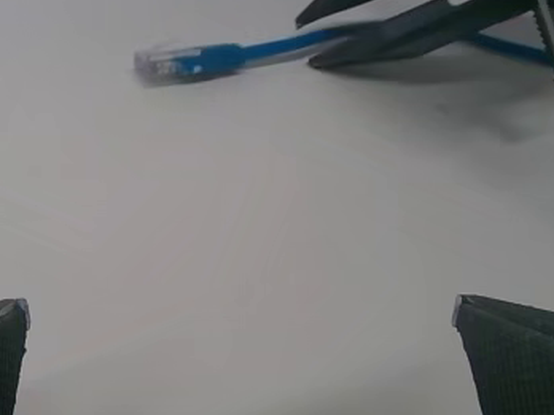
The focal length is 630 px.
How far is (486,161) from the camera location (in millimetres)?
246

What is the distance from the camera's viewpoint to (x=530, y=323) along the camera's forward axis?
8.7 centimetres

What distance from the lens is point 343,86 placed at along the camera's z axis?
10.09 inches

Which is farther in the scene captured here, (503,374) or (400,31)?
(400,31)

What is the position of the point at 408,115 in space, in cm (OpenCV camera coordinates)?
(5.0, -3.5, 25.4)

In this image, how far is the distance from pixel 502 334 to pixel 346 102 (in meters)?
0.17

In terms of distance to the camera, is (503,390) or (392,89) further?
(392,89)

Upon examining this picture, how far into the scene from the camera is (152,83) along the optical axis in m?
0.23

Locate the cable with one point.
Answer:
[226, 54]

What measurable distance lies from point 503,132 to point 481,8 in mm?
49

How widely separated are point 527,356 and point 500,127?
0.639 ft

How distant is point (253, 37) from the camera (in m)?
0.26

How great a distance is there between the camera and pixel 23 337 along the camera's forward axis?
0.09 metres

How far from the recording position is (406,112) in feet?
0.84

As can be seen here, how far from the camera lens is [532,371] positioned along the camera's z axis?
0.08m

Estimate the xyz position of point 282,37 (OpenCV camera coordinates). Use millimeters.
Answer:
(2, -70, 269)
